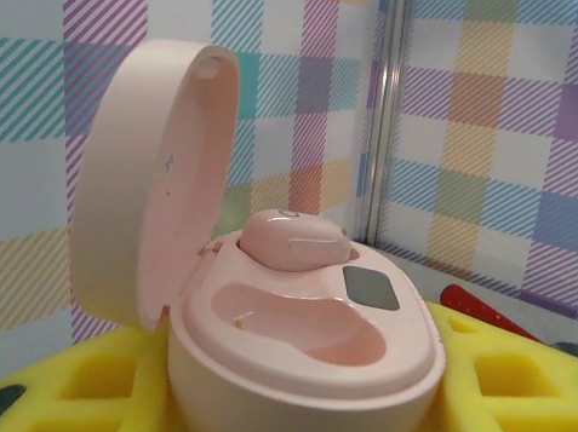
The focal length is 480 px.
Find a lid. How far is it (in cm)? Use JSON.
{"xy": [158, 150], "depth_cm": 4.8}
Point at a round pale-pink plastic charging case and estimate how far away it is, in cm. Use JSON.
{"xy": [279, 360], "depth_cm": 5.5}
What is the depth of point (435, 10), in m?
0.849
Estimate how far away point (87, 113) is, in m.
0.457
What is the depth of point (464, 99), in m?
0.838
